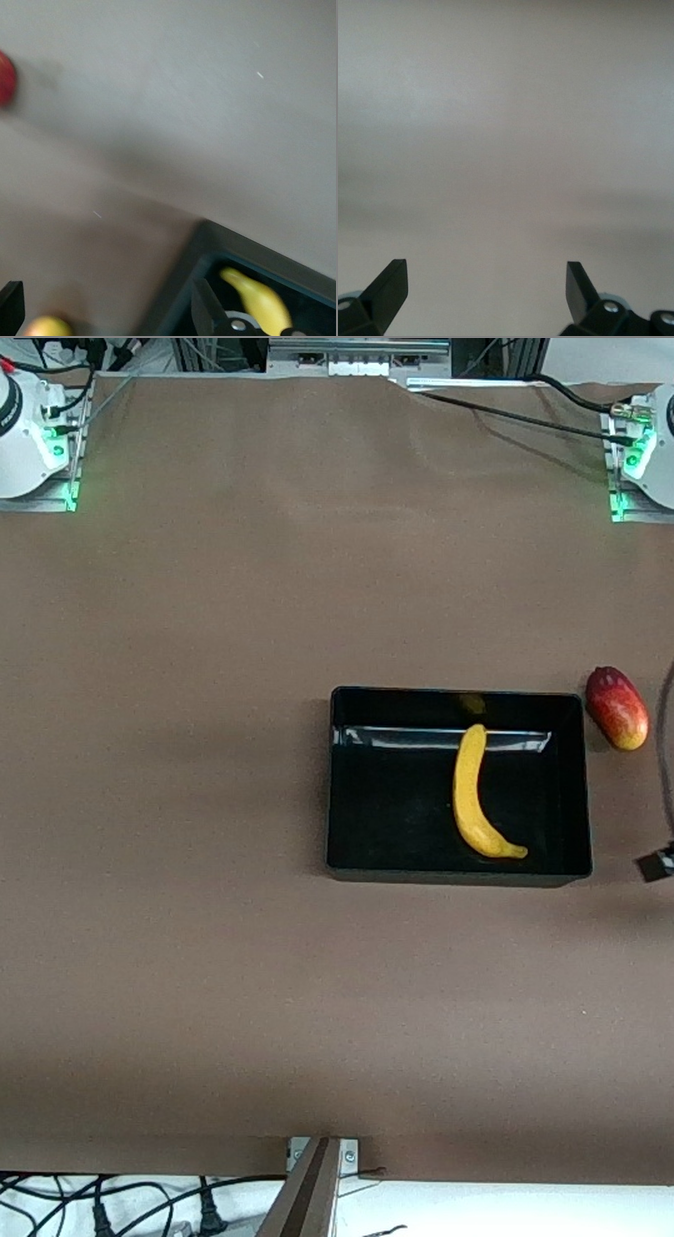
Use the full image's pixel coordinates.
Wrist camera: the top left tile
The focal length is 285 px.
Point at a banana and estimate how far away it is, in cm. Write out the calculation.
Pixel: (258, 300)
Opposite edges: (244, 309), (269, 287)
Apparent span = sqrt((269 - 244)**2 + (309 - 287)**2) = 33 px
True span ~ 3.6 cm
Depth = focal length * true span / apparent span = 285 * 3.6 / 33 = 31.1 cm
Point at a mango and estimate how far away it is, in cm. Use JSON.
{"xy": [46, 335], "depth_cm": 32.7}
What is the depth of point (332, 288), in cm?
26.9
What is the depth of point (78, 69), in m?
0.292
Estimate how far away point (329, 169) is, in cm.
29.2
